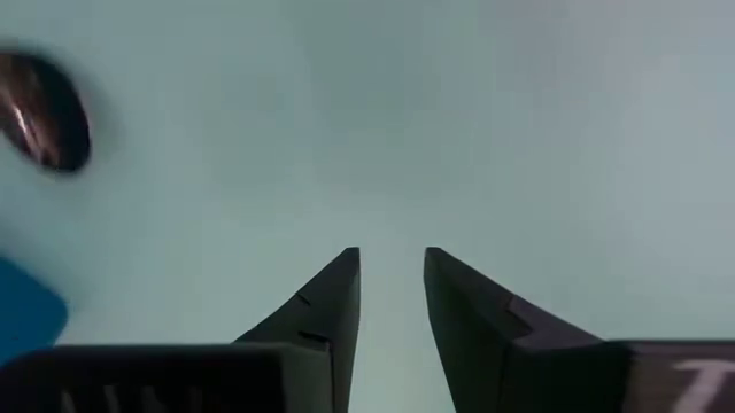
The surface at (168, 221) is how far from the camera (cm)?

18.5

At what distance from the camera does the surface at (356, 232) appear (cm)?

19.9

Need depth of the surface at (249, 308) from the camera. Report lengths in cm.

21.1

